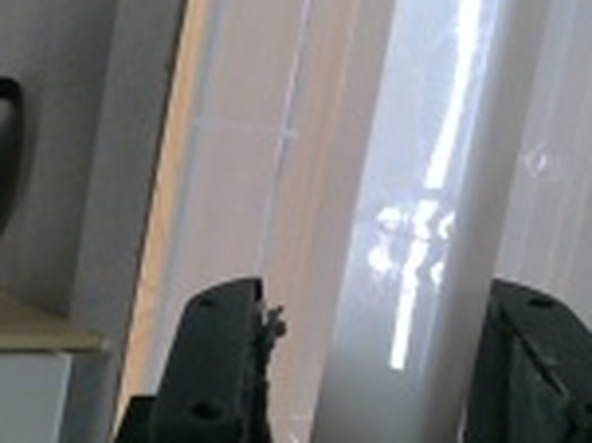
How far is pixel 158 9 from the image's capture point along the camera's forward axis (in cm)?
155.6

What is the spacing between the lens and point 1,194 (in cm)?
192.3

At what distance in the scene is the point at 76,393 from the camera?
1531 mm

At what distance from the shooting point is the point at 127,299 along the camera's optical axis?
1543 millimetres

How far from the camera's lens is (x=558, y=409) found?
0.250ft

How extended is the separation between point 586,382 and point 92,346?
1.529 m

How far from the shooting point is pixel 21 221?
1.845 meters

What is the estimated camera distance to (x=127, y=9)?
1.631 m

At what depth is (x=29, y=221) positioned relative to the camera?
5.994 ft

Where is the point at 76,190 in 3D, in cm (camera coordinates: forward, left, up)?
(170.2, 43.8, 6.1)

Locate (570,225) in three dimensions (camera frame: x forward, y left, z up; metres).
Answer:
(0.315, -0.100, -0.002)

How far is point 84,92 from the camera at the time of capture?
5.611 feet

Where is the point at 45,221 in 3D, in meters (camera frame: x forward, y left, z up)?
(1.774, 0.524, -0.001)

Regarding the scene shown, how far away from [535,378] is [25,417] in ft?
4.981
